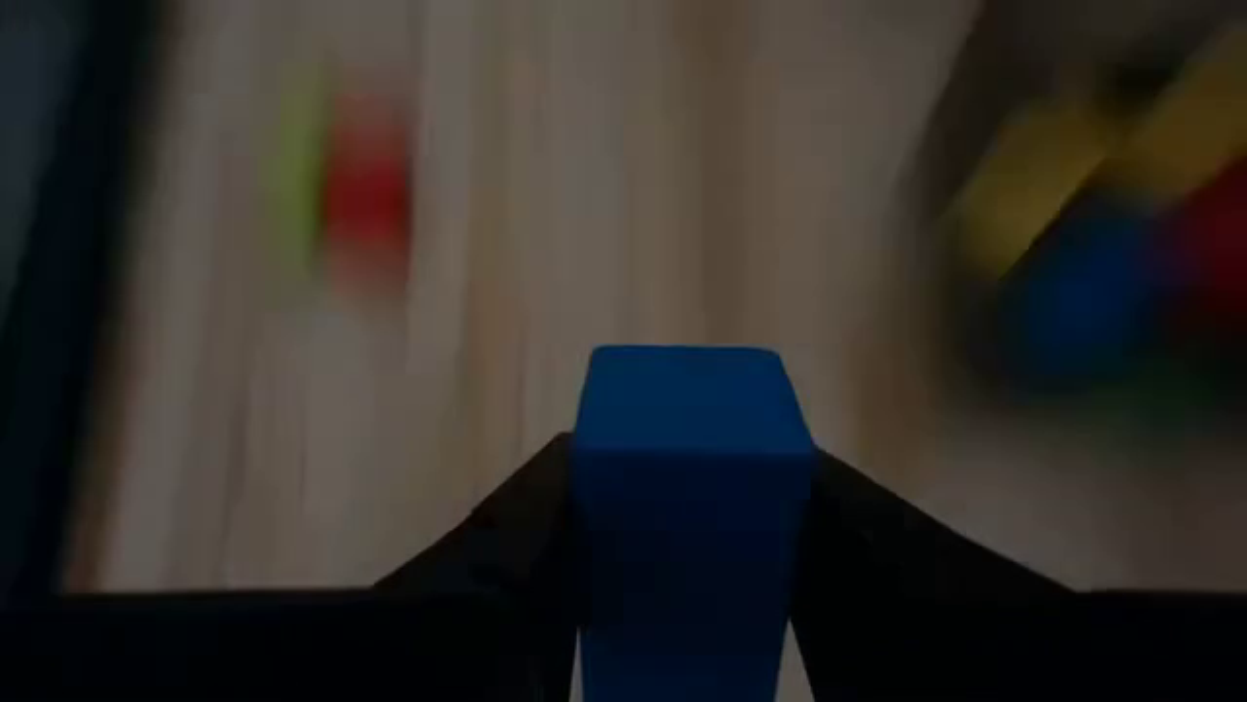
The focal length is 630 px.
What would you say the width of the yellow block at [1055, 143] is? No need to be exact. 3 centimetres
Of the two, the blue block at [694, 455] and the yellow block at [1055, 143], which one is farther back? the yellow block
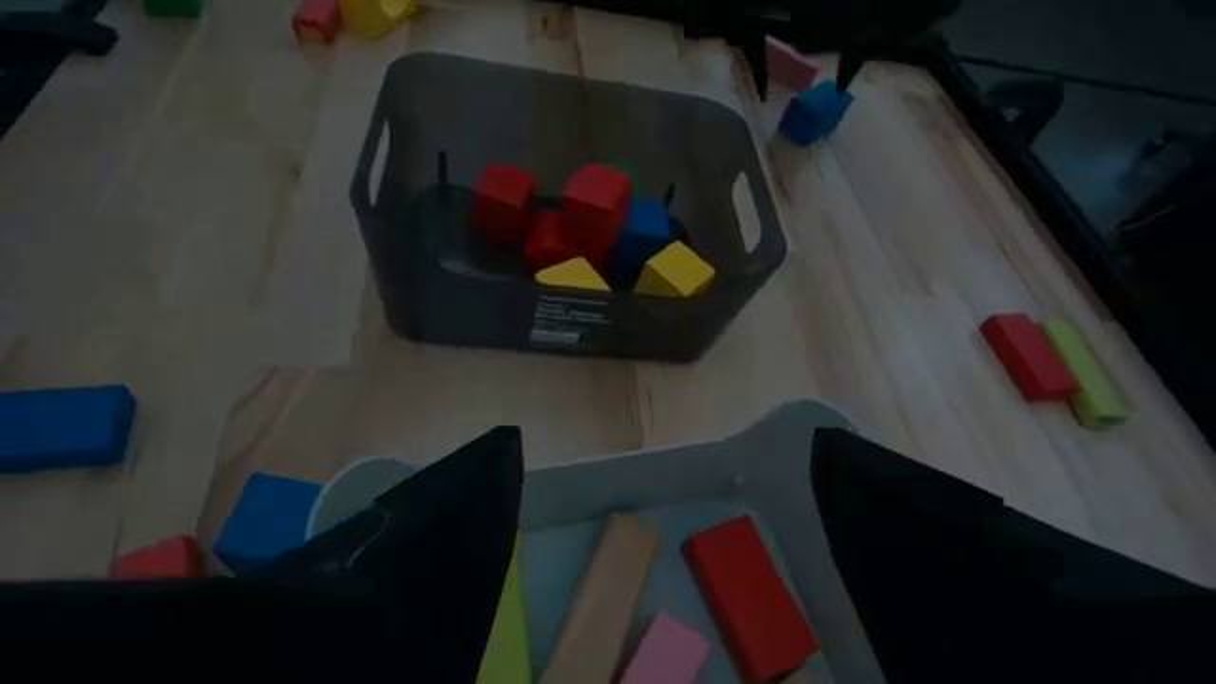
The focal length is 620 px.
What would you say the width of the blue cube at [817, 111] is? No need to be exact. 5 centimetres
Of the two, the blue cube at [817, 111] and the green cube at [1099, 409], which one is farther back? the blue cube
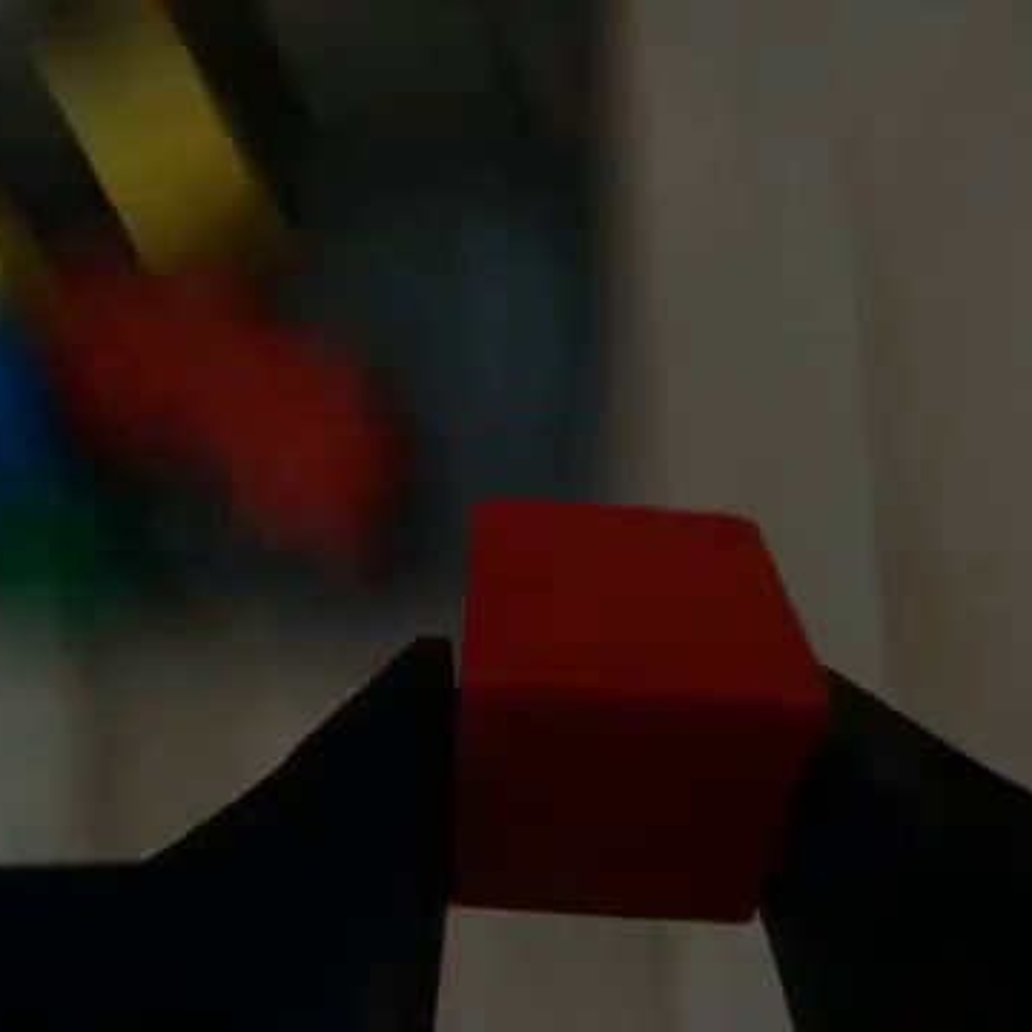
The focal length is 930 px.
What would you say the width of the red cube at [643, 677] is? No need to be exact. 3 centimetres
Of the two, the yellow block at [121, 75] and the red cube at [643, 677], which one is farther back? the yellow block
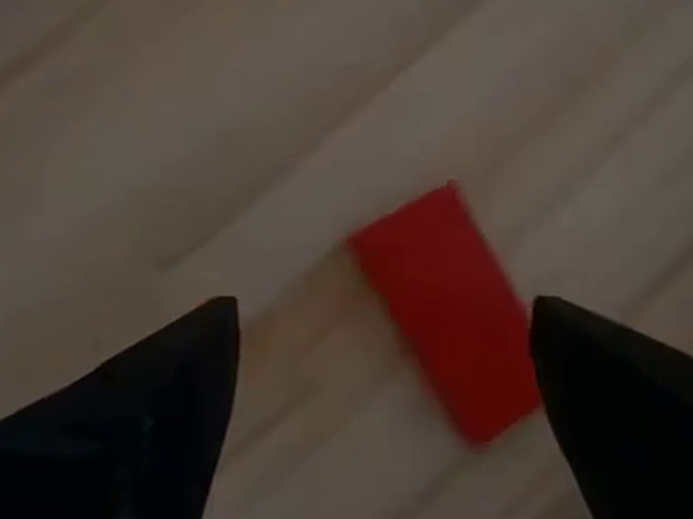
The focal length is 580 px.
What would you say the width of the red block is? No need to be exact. 3 centimetres
